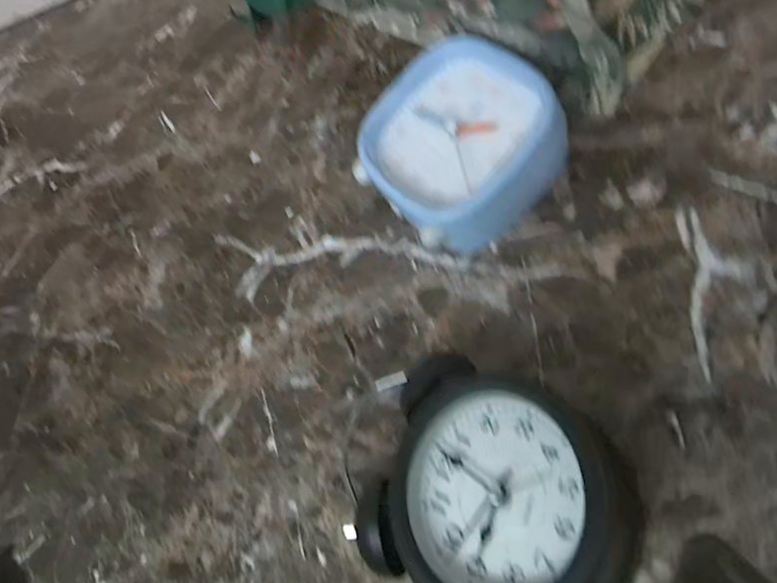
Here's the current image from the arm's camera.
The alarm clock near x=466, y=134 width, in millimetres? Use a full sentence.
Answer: From the image, the width of the alarm clock near x=466, y=134 is estimated at 92 mm.
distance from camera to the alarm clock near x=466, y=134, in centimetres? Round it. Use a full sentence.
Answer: From the viewpoint of this photo, the alarm clock near x=466, y=134 is 33 cm away.
